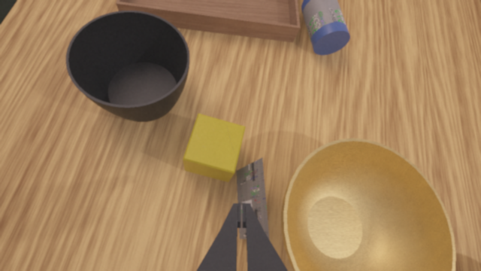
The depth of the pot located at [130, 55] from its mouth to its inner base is 67 millimetres.
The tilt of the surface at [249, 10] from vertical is 90°.
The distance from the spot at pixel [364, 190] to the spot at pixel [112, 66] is 338 millimetres.
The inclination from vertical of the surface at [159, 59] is 18°.
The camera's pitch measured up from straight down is 23°.
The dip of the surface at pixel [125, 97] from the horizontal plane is 0°.
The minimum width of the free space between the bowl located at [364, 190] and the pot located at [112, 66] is 140 millimetres.
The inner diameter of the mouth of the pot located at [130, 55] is 111 millimetres.
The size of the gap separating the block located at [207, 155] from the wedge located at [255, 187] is 6 millimetres.
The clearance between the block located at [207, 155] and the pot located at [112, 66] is 29 millimetres.
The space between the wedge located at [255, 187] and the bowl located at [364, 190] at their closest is 12 millimetres.
